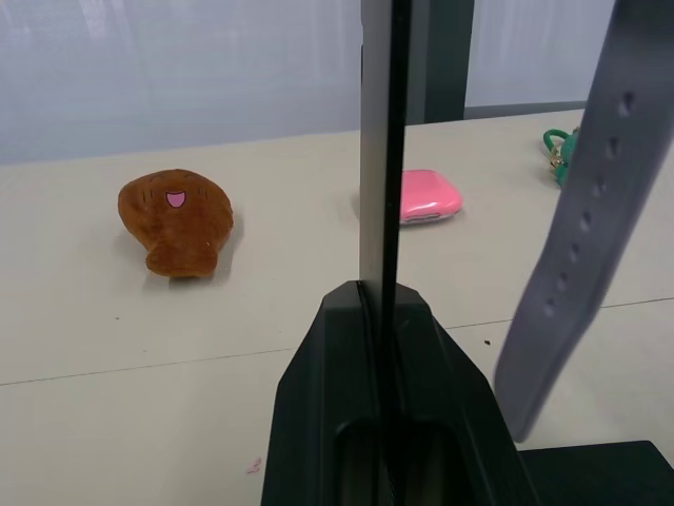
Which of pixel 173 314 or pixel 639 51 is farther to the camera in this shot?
pixel 173 314

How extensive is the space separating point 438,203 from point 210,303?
19.3cm

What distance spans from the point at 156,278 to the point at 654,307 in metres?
0.316

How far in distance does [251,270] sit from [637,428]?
0.766 ft

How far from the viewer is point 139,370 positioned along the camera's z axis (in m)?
0.221

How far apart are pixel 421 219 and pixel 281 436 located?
289 mm

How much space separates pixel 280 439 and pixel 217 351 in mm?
180

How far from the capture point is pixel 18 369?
22.5cm

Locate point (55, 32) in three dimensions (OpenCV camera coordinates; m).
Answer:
(-0.426, -0.341, 0.631)

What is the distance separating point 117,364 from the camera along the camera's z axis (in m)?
0.225

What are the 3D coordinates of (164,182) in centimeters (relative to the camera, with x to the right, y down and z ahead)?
(-12.8, -5.4, 31.6)

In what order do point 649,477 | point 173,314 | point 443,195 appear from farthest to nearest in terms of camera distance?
point 443,195 → point 173,314 → point 649,477

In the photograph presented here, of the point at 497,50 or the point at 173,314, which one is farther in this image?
the point at 497,50

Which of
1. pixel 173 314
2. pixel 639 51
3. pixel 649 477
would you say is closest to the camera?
pixel 639 51

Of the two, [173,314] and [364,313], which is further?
[173,314]

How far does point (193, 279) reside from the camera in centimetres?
28.9

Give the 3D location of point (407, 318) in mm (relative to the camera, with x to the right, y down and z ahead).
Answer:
(13, 11, 71)

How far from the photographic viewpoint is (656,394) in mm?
185

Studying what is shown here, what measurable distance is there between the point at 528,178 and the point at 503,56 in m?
0.494

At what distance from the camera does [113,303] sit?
0.270 metres

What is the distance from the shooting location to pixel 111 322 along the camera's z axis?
255 millimetres

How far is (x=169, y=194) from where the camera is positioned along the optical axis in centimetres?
30.8

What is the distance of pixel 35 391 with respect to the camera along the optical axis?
21.1 centimetres
